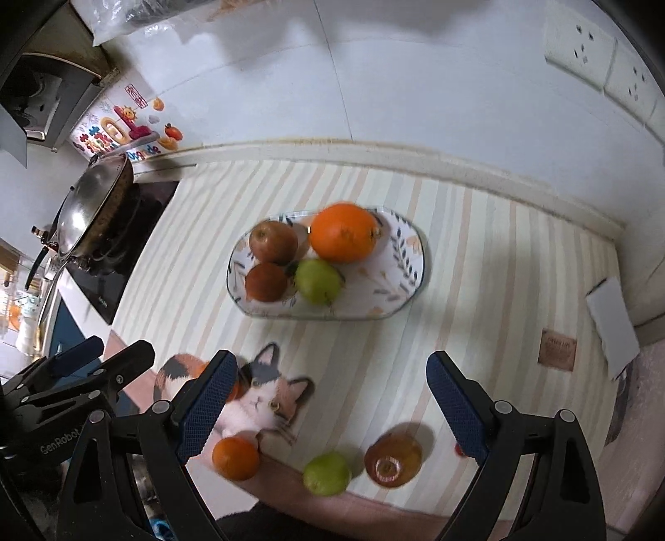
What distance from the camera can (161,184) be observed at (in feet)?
1.860

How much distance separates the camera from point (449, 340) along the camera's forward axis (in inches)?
11.37

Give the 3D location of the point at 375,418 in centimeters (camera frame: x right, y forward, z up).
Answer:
(5.4, 27.5, -16.1)

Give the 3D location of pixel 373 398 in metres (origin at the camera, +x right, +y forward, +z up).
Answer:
(0.051, 0.285, -0.139)

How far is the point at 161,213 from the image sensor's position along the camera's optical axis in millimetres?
515

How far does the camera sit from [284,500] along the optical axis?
0.250 meters

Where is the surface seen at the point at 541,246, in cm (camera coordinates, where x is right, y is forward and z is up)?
(32.6, 29.6, 5.6)

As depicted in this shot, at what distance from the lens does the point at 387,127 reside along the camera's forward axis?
33.4 cm

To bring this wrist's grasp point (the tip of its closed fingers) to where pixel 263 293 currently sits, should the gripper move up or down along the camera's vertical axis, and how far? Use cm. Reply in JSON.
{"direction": "up", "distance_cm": 2.3}

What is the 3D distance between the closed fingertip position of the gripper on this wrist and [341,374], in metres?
0.191

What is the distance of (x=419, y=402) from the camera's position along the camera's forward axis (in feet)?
0.886

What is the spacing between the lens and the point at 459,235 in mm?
334

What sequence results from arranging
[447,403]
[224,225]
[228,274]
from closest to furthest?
[447,403] < [228,274] < [224,225]

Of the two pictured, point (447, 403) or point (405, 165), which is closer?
point (447, 403)

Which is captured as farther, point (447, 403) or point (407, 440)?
point (407, 440)

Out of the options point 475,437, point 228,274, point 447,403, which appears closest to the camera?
point 475,437

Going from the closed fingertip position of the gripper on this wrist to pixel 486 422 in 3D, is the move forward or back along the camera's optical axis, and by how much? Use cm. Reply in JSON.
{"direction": "back", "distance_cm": 6.7}

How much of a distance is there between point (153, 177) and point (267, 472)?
0.818 m

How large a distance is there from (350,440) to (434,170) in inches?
16.14

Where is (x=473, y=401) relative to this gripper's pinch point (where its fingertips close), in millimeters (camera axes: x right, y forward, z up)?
(49, -57, -5)

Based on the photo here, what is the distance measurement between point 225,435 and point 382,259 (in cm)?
33.5

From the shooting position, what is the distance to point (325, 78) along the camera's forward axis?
27.7 cm

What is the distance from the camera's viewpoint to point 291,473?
265 mm

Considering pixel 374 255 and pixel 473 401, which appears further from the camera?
pixel 374 255

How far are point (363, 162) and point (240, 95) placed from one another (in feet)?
0.827

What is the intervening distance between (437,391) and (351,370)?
21.3 centimetres

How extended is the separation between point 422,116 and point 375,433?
42.0cm
